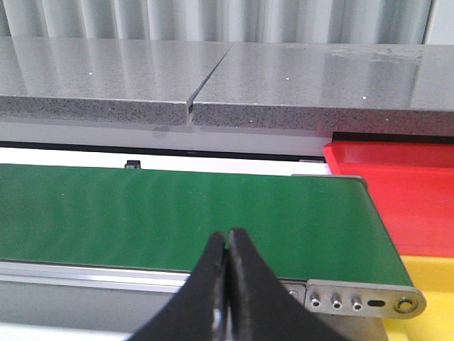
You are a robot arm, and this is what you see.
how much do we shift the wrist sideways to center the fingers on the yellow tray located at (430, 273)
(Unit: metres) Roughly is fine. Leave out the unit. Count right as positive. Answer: 0.18
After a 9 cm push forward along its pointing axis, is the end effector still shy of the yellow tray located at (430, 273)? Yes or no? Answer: yes
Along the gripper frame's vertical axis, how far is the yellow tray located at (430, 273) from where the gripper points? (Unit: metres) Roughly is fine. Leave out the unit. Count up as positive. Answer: -0.14
